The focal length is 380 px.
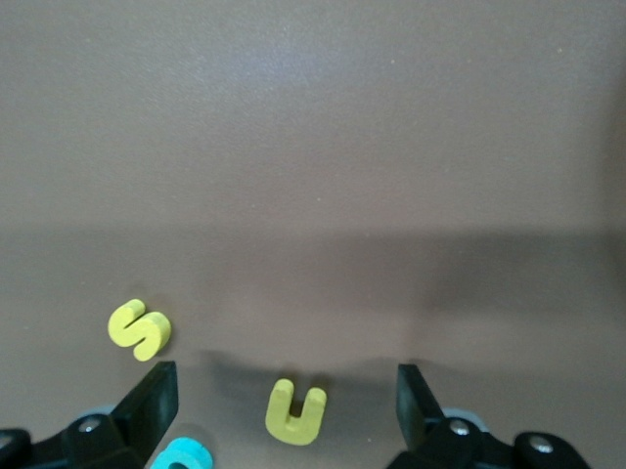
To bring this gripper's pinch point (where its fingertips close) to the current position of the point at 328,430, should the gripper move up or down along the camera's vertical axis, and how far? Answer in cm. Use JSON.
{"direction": "down", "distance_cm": 2.5}

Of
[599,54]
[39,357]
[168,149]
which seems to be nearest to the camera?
[599,54]

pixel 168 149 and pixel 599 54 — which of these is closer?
pixel 599 54

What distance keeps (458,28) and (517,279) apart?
0.298ft

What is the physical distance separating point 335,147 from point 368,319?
0.068 m

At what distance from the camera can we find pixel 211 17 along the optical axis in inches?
5.42

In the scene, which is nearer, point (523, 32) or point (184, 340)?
point (523, 32)

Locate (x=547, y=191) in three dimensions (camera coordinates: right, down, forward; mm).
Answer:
(81, -15, 131)

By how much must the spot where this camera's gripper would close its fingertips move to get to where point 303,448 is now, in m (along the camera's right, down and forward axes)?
(0.006, 0.035, 0.003)

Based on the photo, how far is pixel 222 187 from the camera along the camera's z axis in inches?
5.88

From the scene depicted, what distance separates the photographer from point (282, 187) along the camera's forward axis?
0.146 meters

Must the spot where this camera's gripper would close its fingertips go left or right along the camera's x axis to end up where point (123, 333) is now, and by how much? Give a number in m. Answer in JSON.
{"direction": "left", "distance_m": 0.071}

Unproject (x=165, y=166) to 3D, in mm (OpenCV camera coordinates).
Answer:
(-60, -28, 151)

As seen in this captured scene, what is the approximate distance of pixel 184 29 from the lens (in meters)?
0.140

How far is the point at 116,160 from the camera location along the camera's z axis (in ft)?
0.506

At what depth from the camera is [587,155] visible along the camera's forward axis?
5.01 inches

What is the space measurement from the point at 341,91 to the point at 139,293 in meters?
0.119

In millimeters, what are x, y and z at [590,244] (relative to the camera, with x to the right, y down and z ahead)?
(97, 3, 132)

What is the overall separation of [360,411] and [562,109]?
13.7 centimetres

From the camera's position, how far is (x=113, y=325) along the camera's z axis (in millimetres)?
161

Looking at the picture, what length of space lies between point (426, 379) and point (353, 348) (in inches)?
1.25

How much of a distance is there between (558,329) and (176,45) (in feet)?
0.585

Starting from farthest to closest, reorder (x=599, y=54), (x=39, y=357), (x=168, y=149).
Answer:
(x=39, y=357)
(x=168, y=149)
(x=599, y=54)

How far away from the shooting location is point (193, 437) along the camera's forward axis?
175 millimetres

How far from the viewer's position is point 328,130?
13.9 cm

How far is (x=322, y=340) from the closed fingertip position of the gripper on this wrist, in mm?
23

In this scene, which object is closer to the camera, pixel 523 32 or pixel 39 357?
pixel 523 32
